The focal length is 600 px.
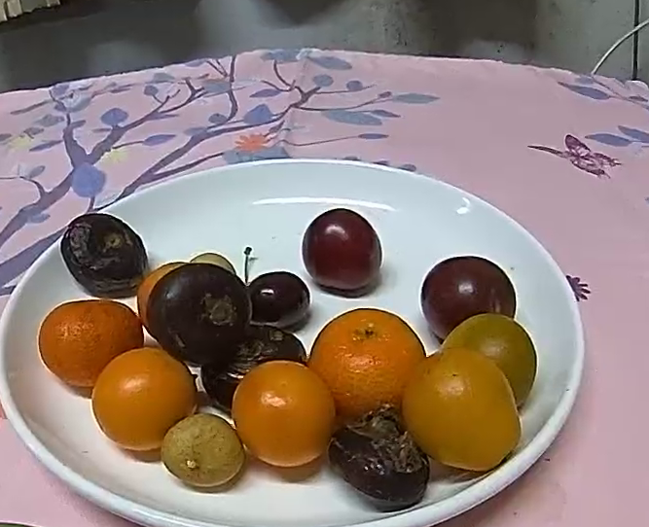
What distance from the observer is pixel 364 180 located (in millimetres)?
355

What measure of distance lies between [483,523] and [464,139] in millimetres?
341

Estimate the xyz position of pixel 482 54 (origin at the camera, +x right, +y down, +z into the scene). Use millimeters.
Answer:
(308, -393, 1048)

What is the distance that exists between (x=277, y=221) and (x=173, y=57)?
850 mm

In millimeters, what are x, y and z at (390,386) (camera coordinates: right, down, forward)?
(23, 41, 203)

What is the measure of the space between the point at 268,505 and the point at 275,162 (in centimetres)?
22.5

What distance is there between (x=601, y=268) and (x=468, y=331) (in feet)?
0.486

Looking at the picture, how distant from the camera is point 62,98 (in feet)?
2.009

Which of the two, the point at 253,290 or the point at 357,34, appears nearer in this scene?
the point at 253,290

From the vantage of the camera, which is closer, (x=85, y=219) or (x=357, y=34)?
(x=85, y=219)

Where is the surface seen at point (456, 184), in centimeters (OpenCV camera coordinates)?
(9.1, -5.6, 40.2)

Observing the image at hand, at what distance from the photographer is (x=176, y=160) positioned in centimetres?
44.4

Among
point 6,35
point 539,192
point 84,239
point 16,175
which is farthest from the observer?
point 6,35

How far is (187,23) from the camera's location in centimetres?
103.7

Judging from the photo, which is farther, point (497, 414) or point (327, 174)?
point (327, 174)

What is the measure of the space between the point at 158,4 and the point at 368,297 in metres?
0.929

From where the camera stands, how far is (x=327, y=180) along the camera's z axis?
0.360 meters

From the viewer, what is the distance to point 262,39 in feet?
3.455

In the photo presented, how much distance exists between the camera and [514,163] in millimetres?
434

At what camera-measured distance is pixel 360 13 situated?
40.17 inches

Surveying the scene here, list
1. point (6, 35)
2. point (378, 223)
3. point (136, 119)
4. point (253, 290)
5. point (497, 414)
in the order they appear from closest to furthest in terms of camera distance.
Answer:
point (497, 414) → point (253, 290) → point (378, 223) → point (136, 119) → point (6, 35)

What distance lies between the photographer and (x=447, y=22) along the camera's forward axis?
1019 millimetres

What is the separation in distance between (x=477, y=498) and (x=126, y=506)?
0.106 m
